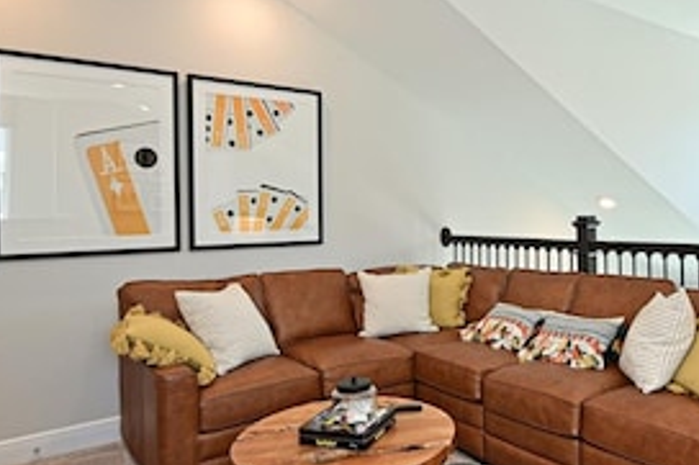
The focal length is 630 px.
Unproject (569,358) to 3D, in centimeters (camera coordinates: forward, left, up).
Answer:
(288, -107, -60)

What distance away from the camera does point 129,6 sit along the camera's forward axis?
3.82 meters

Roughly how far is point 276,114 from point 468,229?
1767 mm

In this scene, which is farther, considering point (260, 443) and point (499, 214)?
point (499, 214)

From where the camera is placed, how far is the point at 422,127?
4720 mm

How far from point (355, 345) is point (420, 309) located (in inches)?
20.1

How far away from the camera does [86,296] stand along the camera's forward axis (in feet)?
12.3

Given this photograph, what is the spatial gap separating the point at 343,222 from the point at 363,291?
684mm

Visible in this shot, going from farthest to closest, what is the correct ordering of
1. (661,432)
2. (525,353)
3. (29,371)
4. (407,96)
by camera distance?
1. (407,96)
2. (29,371)
3. (525,353)
4. (661,432)

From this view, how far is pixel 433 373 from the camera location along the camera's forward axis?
332cm

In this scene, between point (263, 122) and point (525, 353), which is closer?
point (525, 353)

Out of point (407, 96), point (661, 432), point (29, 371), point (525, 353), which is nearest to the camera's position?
point (661, 432)

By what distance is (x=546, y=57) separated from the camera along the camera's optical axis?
3692mm

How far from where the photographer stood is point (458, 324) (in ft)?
12.9

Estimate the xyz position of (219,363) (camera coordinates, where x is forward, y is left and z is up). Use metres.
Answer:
(3.25, 0.56, -0.62)

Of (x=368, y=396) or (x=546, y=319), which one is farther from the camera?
(x=546, y=319)

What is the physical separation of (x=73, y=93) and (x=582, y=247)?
9.85ft

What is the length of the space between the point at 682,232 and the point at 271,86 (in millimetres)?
3442

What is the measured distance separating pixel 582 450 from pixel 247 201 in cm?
253

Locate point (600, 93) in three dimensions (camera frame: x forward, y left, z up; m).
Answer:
(3.93, -1.70, 0.93)

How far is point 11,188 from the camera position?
356cm

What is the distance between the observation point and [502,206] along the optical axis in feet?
16.7

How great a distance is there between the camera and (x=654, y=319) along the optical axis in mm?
2519
